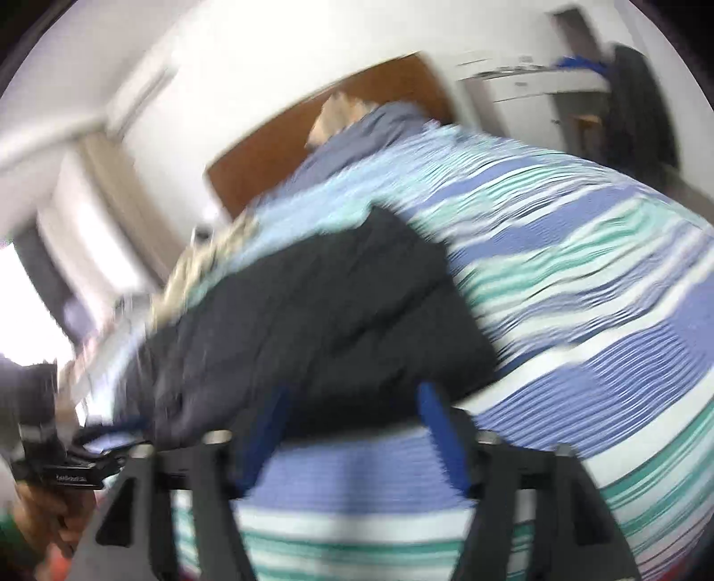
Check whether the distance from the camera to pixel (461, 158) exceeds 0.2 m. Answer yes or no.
Yes.
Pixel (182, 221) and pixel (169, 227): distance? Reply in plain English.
0.16 m
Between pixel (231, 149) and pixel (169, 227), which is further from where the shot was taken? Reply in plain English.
Pixel (169, 227) is further.
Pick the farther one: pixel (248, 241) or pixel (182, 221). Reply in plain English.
Pixel (182, 221) is further.
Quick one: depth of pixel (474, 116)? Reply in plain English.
Looks like 1.45 m.
